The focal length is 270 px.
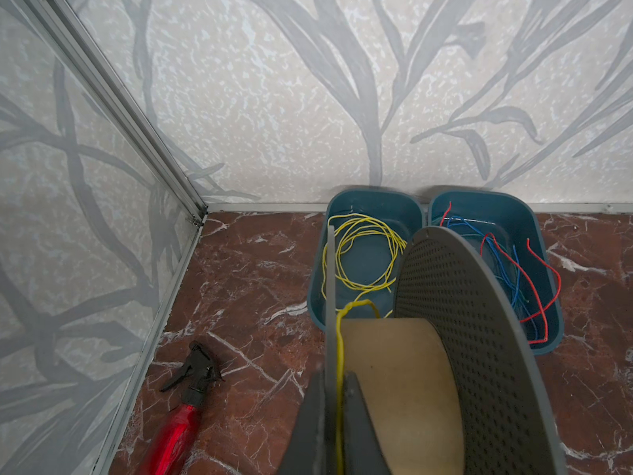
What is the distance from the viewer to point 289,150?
1.588 feet

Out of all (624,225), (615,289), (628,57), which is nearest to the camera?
(628,57)

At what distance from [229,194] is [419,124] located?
1.324 feet

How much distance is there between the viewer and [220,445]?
36.2cm

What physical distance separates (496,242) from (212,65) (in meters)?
0.515

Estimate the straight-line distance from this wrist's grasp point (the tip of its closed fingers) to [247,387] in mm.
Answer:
352

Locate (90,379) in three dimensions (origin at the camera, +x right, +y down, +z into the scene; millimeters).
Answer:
(-325, 192, 413)

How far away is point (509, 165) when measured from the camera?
0.451 m

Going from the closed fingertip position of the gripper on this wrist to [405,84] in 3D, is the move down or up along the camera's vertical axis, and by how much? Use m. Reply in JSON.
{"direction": "up", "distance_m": 0.254}

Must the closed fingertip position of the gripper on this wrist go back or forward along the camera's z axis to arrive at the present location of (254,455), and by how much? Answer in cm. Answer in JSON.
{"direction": "forward", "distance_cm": 25.7}

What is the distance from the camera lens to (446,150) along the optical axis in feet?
1.454

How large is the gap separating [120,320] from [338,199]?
1.328 ft

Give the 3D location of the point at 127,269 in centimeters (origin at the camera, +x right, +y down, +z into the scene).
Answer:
(-31.4, 5.0, 47.1)

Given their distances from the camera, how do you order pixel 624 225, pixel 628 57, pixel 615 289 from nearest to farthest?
pixel 628 57 < pixel 615 289 < pixel 624 225

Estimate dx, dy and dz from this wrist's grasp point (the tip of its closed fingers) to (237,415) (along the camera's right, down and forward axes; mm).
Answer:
(-114, 179, 283)

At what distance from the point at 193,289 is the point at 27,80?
1.057 feet

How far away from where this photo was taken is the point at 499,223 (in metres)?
0.455

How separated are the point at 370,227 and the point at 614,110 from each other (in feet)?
1.295

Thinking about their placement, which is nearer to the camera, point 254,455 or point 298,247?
point 254,455

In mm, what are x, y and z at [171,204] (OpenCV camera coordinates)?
(-291, -63, 566)

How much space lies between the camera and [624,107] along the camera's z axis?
0.353 meters

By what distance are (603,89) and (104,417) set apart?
85.3cm

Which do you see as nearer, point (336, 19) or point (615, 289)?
point (336, 19)

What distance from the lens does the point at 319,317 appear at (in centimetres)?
38.3

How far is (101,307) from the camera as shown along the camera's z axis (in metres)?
0.427

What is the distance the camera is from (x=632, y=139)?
0.387 m
